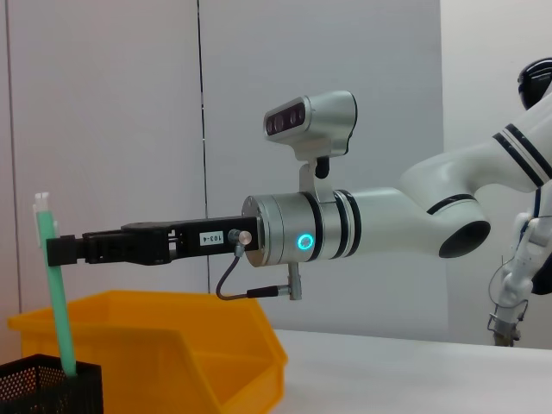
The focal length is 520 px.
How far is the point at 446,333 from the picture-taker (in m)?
0.790

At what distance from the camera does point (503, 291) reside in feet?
6.062

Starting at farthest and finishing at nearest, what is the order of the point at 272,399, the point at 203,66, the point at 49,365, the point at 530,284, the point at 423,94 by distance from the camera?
the point at 530,284, the point at 203,66, the point at 423,94, the point at 272,399, the point at 49,365

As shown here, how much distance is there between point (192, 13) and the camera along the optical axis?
92.0cm

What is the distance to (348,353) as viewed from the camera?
0.705 metres

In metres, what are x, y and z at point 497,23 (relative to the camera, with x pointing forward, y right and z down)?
(2.208, 0.944, -0.774)

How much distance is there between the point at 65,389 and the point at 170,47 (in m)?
0.641

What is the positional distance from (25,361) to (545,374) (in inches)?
21.26

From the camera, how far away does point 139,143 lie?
762mm

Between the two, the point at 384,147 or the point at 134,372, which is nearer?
the point at 134,372

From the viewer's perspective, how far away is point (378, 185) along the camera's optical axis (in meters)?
0.826

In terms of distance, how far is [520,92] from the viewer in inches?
75.26

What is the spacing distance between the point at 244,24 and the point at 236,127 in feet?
0.571

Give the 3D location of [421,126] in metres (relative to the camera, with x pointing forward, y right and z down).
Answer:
(0.804, 0.230, -0.127)

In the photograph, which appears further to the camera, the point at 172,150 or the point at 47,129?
the point at 172,150

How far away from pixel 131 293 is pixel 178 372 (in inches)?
7.53

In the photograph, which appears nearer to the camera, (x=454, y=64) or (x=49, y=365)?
(x=49, y=365)

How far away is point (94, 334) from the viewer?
1.426 ft

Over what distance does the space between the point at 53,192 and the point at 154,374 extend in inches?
11.30

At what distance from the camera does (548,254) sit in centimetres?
173.3

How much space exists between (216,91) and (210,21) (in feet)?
0.400

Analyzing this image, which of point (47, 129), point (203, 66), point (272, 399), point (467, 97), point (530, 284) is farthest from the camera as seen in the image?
point (467, 97)

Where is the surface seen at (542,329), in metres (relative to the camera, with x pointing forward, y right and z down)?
(2.247, 1.154, 0.508)
